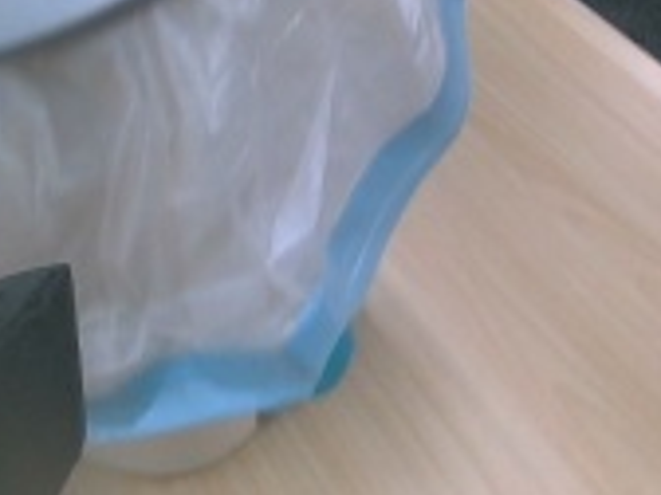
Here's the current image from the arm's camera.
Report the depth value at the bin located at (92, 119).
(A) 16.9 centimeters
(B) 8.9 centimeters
A
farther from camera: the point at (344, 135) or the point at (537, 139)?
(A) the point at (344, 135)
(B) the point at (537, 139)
B
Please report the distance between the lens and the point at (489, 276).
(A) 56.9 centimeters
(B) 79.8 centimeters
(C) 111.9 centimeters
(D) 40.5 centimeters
D
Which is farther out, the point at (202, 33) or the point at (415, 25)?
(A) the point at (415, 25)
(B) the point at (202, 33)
A
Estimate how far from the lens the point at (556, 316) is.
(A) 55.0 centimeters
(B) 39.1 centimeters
B
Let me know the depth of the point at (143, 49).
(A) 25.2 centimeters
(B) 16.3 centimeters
B
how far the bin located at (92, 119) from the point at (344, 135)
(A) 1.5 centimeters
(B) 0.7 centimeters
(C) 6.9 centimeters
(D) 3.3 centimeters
C
